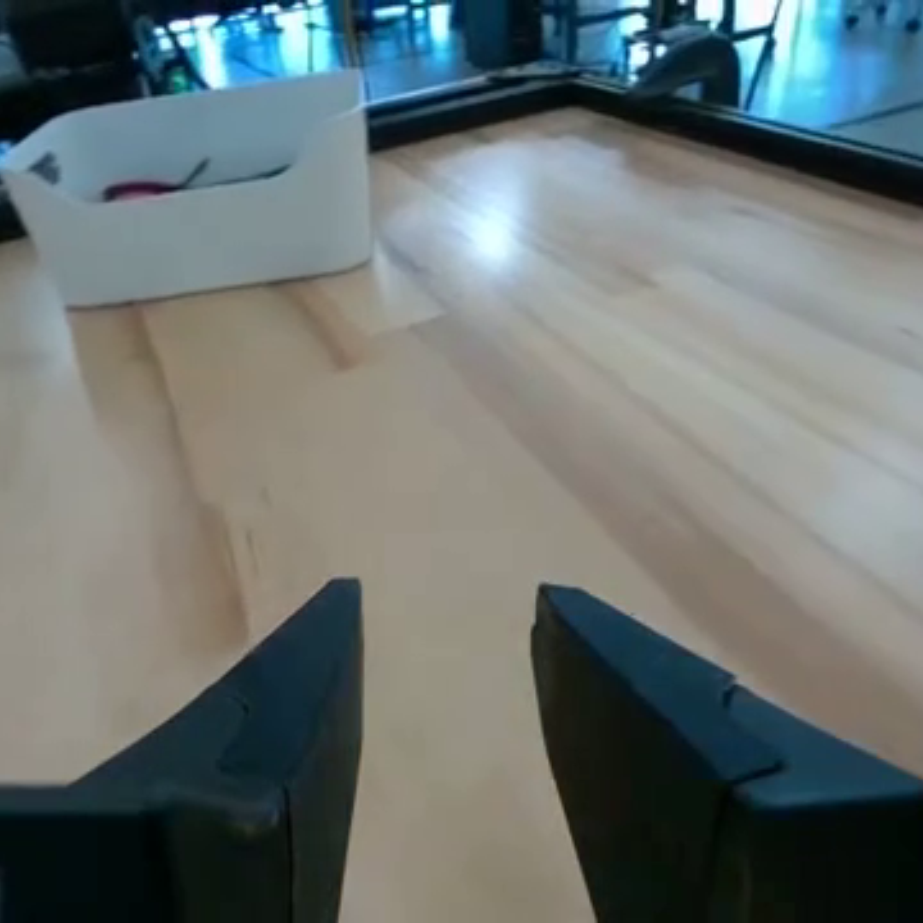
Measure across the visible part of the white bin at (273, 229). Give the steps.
Physical span ≈ 18.1 cm
Edge pixels: (21, 217), (369, 167)
Apparent span = sqrt((369 - 21)^2 + (217 - 167)^2) = 352 px
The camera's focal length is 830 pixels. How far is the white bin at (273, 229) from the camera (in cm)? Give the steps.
Distance = focal length * physical span / apparent span = 830 * 18.1 / 352 = 42.7 cm
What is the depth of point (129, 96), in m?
0.63
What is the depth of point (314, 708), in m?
0.07
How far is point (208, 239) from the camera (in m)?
0.43
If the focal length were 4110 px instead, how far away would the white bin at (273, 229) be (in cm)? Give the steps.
Distance = focal length * physical span / apparent span = 4110 * 18.1 / 352 = 211.3 cm
